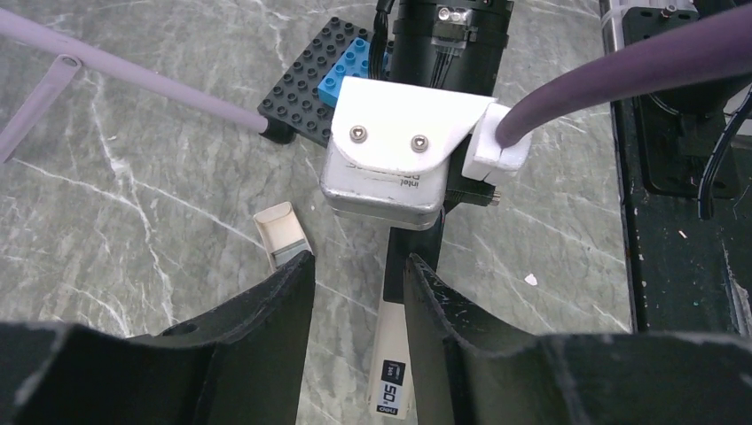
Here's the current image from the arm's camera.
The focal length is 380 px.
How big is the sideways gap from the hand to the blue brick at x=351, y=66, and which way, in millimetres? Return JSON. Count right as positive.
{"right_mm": -17}
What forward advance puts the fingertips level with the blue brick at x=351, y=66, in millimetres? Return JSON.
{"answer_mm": 228}
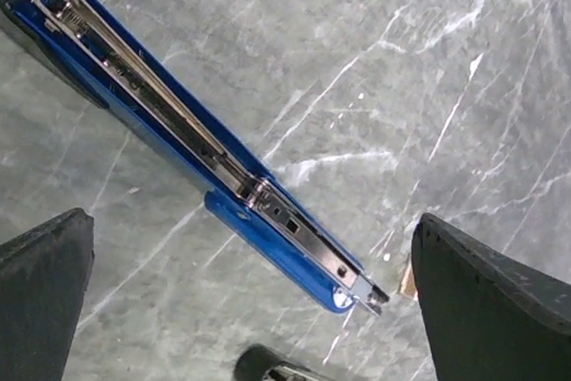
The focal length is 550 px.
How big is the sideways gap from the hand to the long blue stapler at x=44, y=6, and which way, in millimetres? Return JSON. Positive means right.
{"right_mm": -69}
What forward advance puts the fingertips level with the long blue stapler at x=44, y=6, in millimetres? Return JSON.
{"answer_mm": 68}
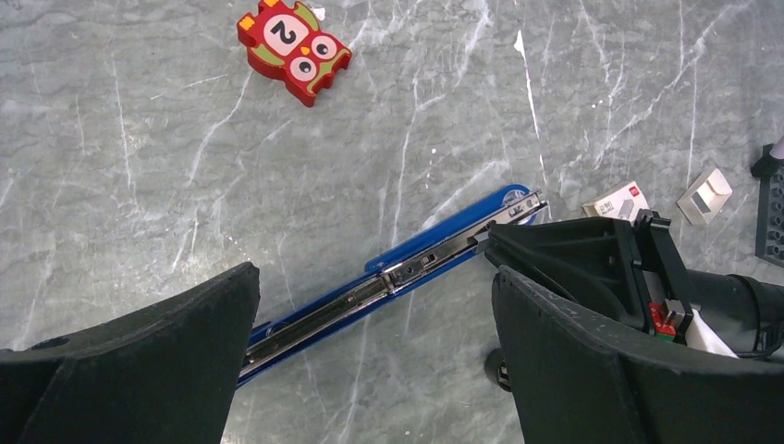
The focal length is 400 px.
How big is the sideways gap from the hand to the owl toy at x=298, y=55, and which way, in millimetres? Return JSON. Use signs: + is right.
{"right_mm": -60}
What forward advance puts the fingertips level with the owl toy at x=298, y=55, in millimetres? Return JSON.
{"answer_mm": 183}
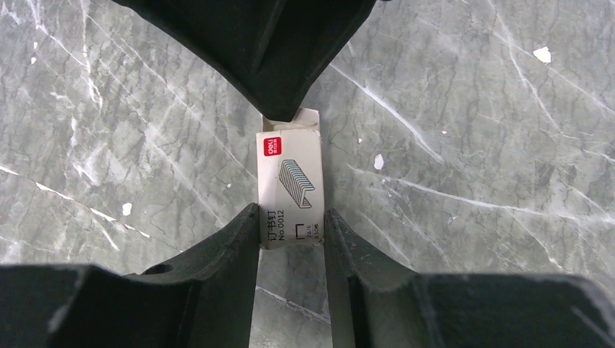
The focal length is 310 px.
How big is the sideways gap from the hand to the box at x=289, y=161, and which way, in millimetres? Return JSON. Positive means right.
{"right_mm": -2}
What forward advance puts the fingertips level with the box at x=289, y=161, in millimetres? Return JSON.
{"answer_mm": 14}
